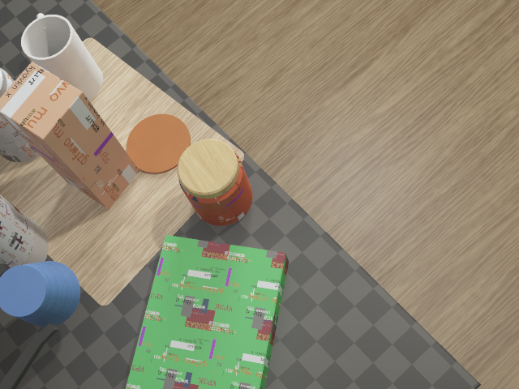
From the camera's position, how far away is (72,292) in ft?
2.456

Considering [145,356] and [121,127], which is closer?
[145,356]

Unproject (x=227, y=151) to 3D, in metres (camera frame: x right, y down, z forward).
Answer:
(-0.036, -0.048, 0.784)

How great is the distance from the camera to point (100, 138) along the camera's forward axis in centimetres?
79.5

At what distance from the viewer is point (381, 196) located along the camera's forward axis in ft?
6.044

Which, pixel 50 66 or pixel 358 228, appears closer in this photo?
pixel 50 66

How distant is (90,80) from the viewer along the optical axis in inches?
36.79

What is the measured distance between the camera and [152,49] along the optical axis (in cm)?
213.1

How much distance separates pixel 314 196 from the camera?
6.134ft

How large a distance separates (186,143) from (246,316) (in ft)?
0.831

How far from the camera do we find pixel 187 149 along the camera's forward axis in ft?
2.600

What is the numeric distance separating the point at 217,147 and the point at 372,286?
24.0 cm

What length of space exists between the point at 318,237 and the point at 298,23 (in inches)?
54.20

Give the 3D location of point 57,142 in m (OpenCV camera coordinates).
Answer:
(-0.211, -0.055, 0.731)

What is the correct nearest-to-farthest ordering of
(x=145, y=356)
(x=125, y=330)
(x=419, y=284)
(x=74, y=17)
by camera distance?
(x=145, y=356) < (x=125, y=330) < (x=74, y=17) < (x=419, y=284)

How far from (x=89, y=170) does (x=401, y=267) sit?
3.688ft

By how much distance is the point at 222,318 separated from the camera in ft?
2.554
